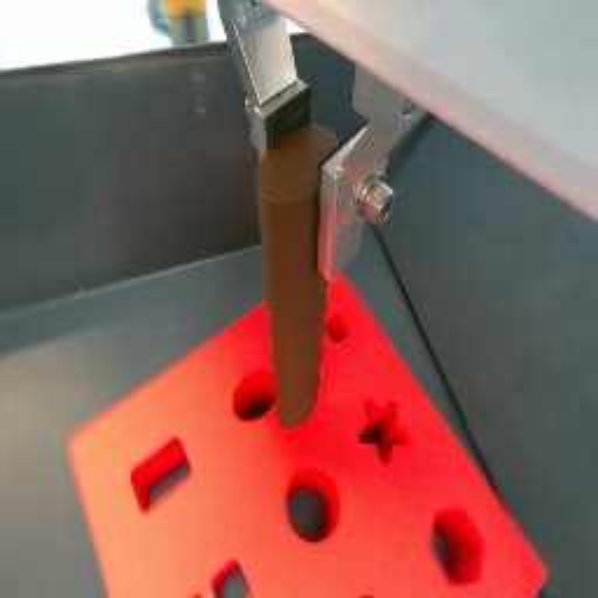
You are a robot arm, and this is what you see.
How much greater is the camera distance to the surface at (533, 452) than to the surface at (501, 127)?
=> about 8.5 in
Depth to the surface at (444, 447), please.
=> about 10.3 in
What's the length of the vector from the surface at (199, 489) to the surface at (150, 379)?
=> about 4.4 in
